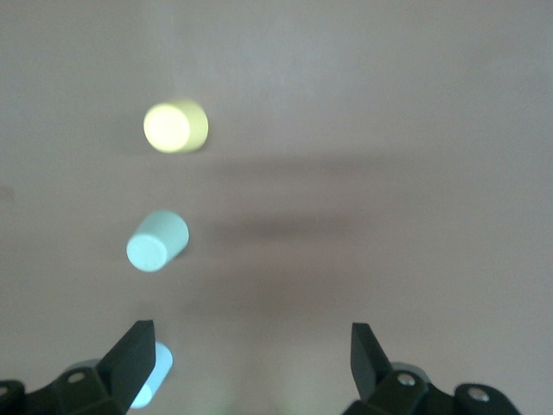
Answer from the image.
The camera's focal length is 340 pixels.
EE vertical move in image to aim at the yellow cup = up
required lateral move for the yellow cup = left
the yellow cup forward distance from tips along the approach axis (inches) = 10.4
